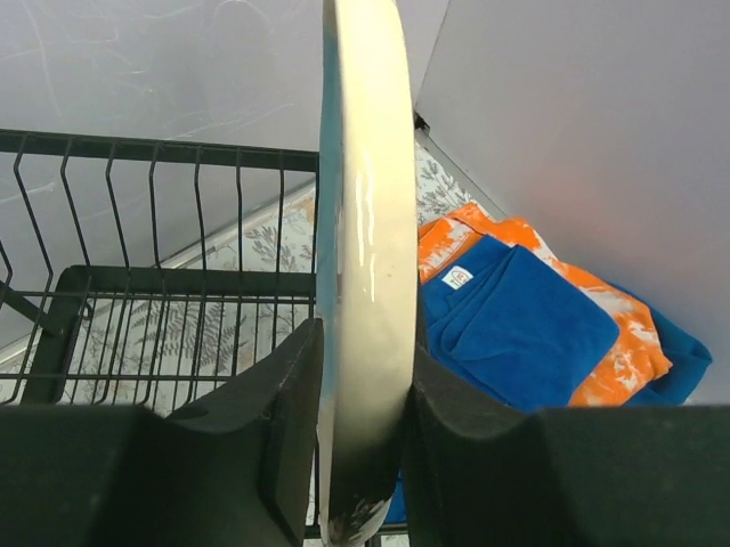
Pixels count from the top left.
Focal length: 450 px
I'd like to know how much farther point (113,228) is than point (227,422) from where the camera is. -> 37 cm
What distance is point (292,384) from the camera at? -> 9 cm
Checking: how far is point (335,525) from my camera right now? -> 10 cm
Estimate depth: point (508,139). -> 55 cm
